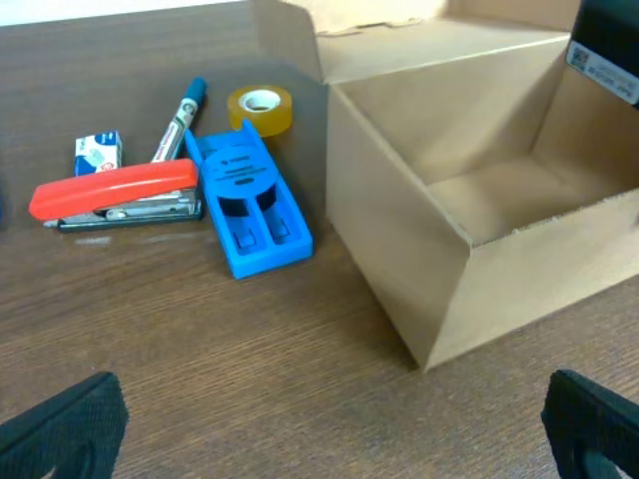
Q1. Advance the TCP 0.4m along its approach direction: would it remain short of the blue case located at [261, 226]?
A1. Nope

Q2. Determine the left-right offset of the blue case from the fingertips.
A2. 0.050m to the left

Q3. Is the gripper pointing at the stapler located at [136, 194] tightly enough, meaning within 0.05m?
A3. Nope

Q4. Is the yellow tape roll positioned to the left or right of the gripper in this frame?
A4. Left

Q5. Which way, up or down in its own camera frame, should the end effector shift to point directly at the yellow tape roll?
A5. Up

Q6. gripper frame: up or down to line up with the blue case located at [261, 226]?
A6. Down

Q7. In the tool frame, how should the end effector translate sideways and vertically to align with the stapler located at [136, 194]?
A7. 0.129m to the left, 0.022m down

